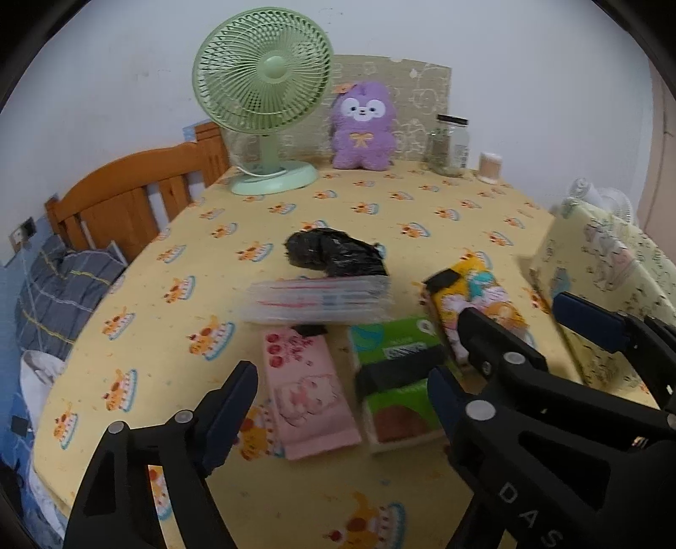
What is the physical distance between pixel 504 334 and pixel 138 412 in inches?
8.11

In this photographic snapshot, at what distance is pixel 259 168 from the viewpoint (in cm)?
43.0

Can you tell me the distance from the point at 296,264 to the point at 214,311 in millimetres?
87

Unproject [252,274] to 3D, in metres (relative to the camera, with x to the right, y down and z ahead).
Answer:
(-0.081, -0.019, 0.229)

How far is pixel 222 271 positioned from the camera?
234 mm

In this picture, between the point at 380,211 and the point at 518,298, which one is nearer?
the point at 518,298

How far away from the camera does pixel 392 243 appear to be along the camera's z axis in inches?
10.53

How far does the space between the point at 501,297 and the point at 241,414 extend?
154mm

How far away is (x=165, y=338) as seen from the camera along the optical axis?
170 mm

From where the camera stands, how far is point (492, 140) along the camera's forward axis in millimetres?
519

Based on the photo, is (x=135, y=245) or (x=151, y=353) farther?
(x=135, y=245)

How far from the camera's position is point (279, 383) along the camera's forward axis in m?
0.14

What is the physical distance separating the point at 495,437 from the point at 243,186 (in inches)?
18.57

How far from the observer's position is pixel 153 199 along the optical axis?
0.60 meters

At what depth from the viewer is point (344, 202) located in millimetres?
355

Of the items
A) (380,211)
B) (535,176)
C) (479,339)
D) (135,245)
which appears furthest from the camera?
(135,245)

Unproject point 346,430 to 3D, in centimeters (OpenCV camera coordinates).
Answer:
(0.3, 6.9, 12.0)

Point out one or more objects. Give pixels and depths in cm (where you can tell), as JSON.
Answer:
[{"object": "wooden headboard", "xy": [126, 199], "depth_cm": 56.3}, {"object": "crumpled black bag", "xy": [333, 251], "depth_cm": 19.9}, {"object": "green tissue pack", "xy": [392, 380], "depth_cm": 12.2}, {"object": "clear plastic pack", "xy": [317, 300]}, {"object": "pink tissue pack", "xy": [306, 393], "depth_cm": 13.4}]
